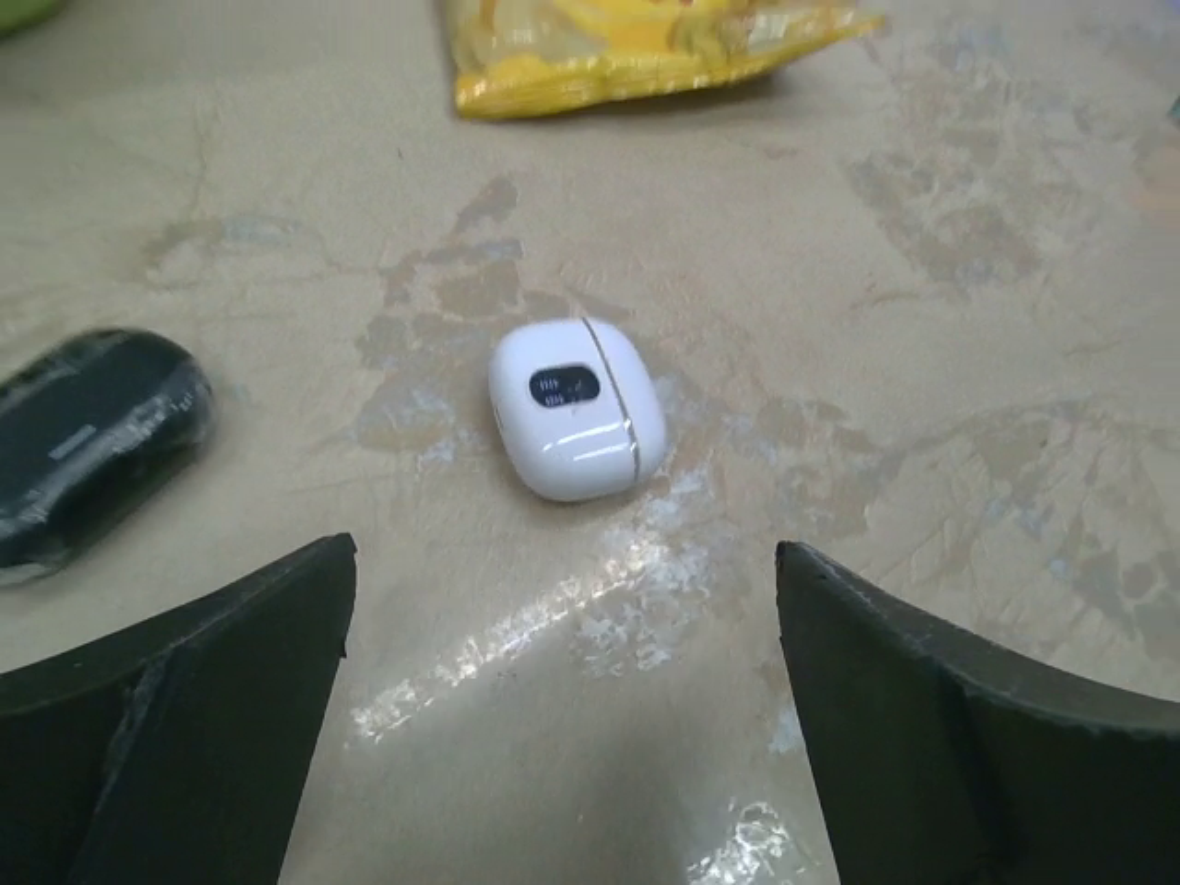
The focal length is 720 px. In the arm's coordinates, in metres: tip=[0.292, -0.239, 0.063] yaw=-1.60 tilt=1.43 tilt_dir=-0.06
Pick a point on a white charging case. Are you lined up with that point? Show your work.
White charging case: pixel (579, 415)
Where the gripper would land if lowered straight down: (533, 632)
Gap right in the picture: about 0.006 m
Gap up in the picture: about 0.048 m
Picture right, in the arm's axes = (cos(yaw), sin(yaw)) = (cos(-1.60), sin(-1.60)) = (-0.029, -1.000)
Picture up, in the arm's axes = (-sin(yaw), cos(yaw)) = (1.000, -0.029)
Move = gap right * picture right + gap up * picture up = 0.006 * (-0.029, -1.000) + 0.048 * (1.000, -0.029) = (0.048, -0.007) m
New position = tip + move = (0.292, -0.239) + (0.048, -0.007) = (0.340, -0.246) m
Distance to move = sqrt(0.048^2 + (-0.007)^2) = 0.049 m
Lined up (within 0.02 m)? 0.049 >= 0.02, so no
